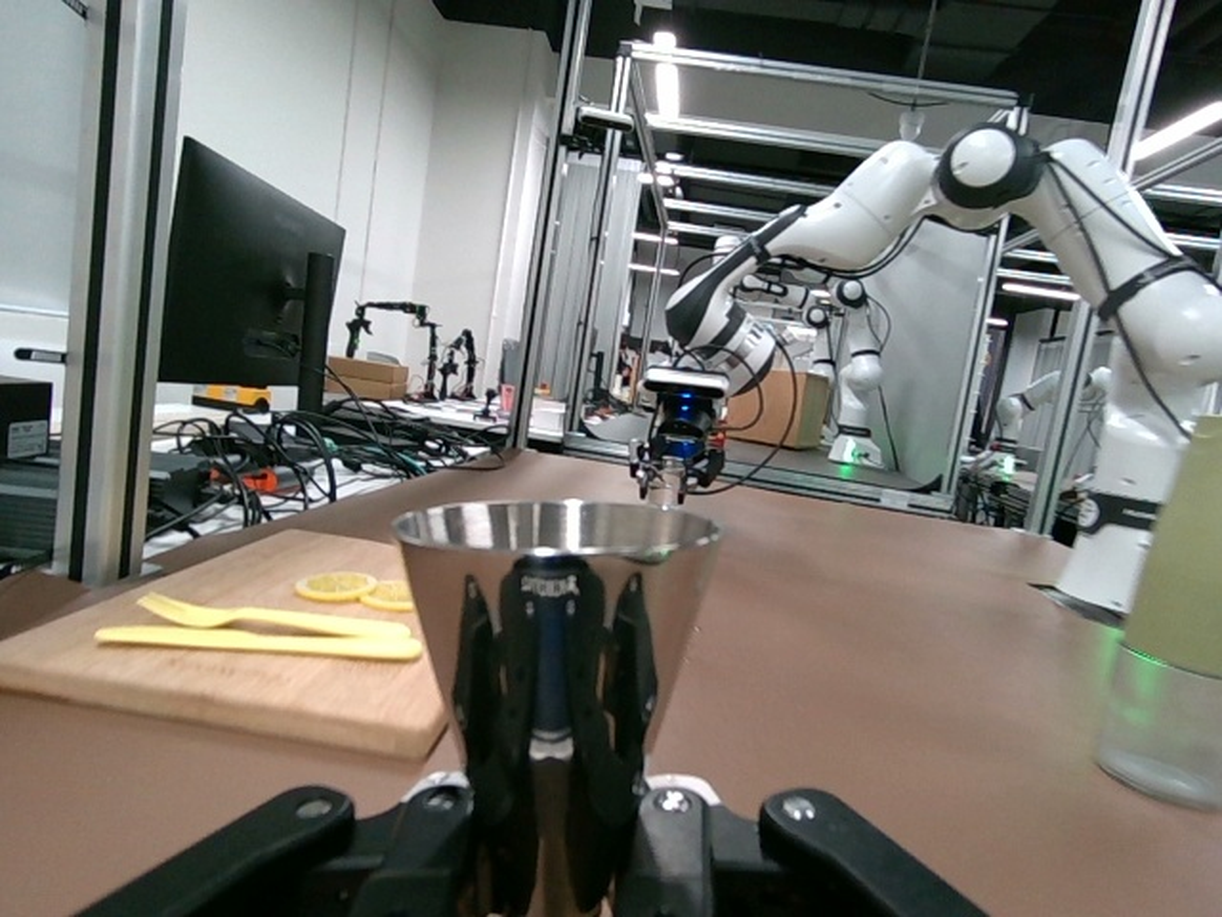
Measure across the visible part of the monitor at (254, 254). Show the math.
Physical span ≈ 31.4 cm
Edge pixels: (236, 385), (264, 183)
Span in pixels = √((264 − 236)² + (385 − 183)²) = 204 px
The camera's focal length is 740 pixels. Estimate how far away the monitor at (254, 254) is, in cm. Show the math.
Distance = focal length × physical span / span in pixels = 740 × 31.4 / 204 = 113.9 cm
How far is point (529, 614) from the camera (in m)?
0.092
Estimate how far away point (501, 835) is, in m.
0.101
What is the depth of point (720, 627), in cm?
65.3
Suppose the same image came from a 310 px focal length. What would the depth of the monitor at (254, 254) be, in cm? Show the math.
Distance = focal length × physical span / span in pixels = 310 × 31.4 / 204 = 47.7 cm
